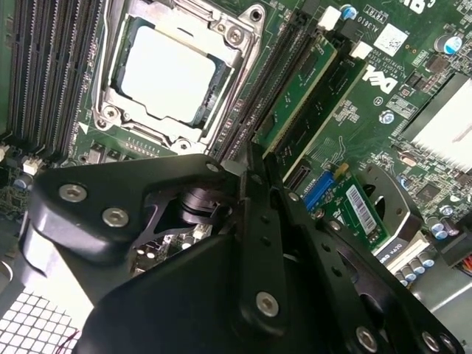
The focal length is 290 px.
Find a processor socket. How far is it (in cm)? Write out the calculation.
Position in the image: (182, 58)
Opposite edges: (105, 56), (242, 83)
Size in pixels = sqrt((242 - 105)^2 + (83 - 56)^2) = 140 px
Real size ≈ 7.5 cm
Distance = focal length * real size / size in pixels = 290 * 7.5 / 140 = 15.5 cm
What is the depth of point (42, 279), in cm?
7.6
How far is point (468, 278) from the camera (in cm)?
20.2
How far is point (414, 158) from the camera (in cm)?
18.2
